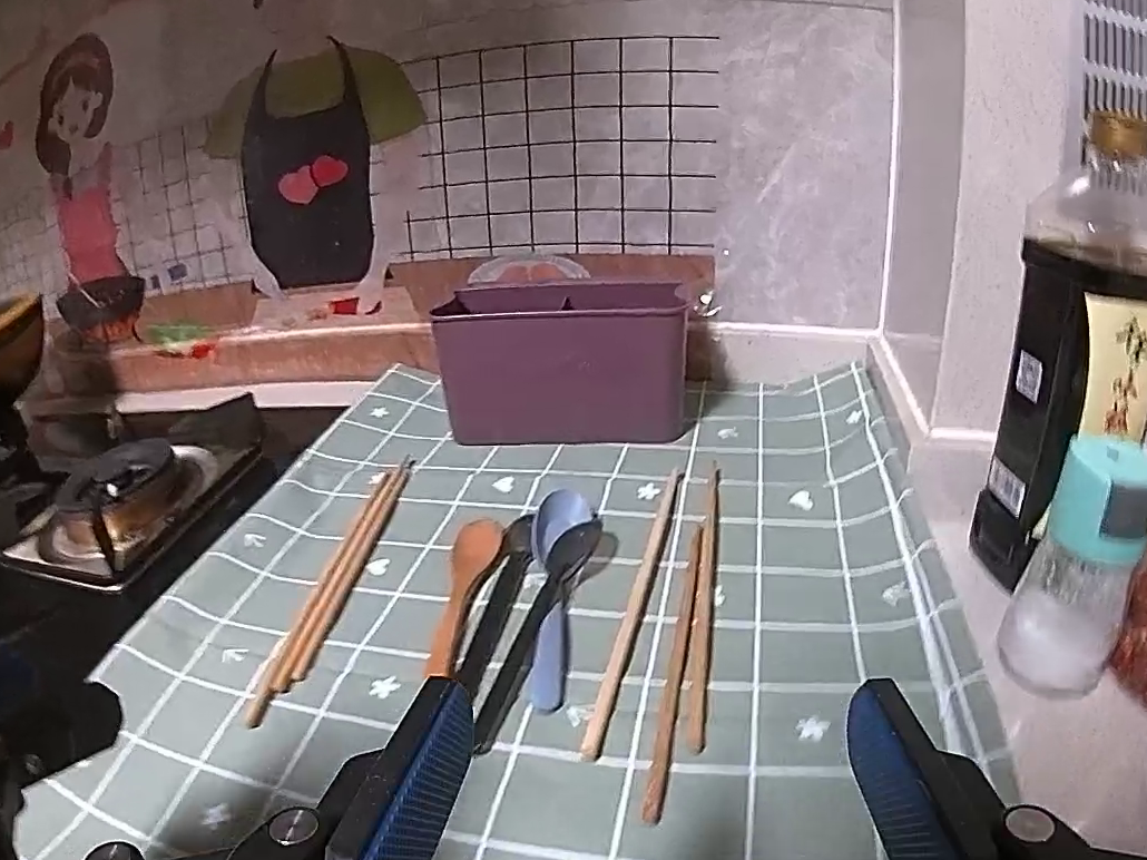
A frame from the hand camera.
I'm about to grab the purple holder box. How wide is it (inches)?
7.2 in

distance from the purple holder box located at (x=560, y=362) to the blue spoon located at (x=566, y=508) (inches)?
5.1 in

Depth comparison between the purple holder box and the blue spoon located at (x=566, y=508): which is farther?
the purple holder box

